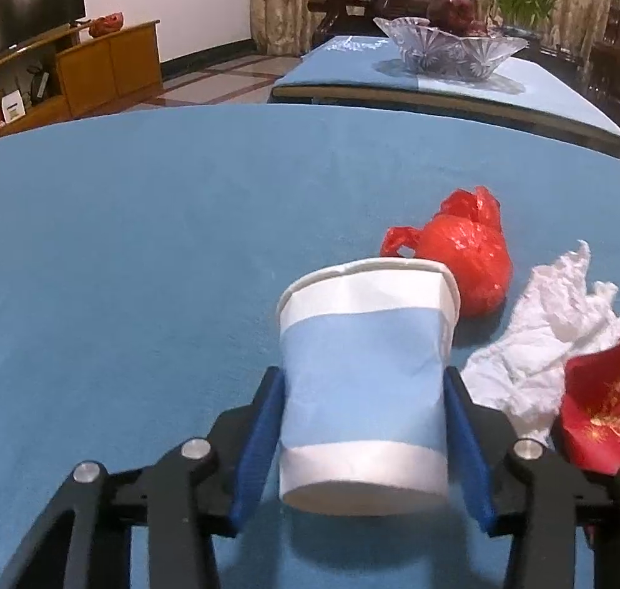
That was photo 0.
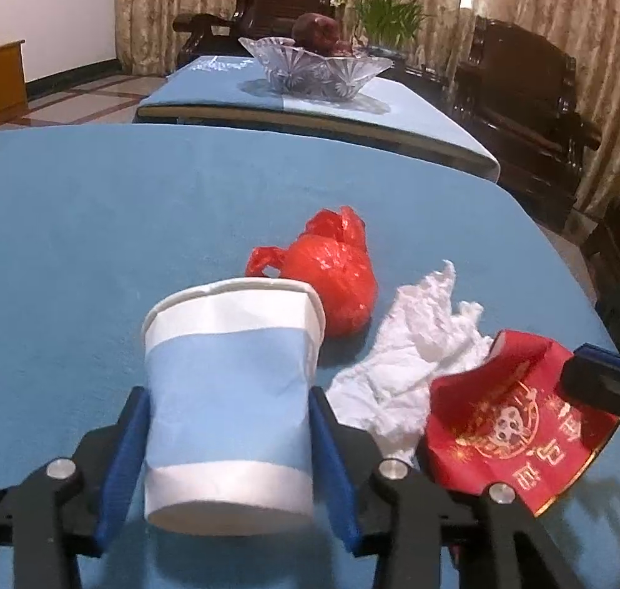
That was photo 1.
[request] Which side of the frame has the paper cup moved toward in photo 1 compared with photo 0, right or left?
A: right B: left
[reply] B
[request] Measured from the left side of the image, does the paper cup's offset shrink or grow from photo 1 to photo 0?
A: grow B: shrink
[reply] A
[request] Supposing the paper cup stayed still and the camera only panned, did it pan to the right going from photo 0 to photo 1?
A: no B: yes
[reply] B
